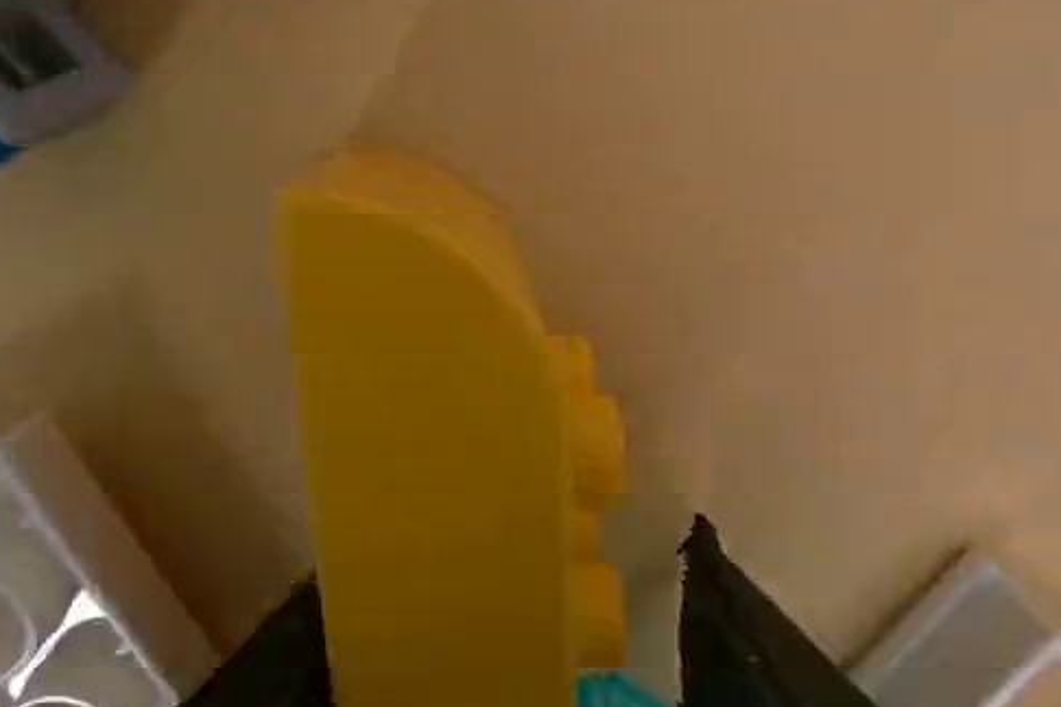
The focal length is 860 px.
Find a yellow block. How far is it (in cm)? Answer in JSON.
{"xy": [422, 478], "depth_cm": 6.7}
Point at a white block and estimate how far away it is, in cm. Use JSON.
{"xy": [121, 548], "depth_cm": 9.2}
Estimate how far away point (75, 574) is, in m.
0.086
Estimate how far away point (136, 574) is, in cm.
9.2
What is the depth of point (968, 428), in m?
0.098
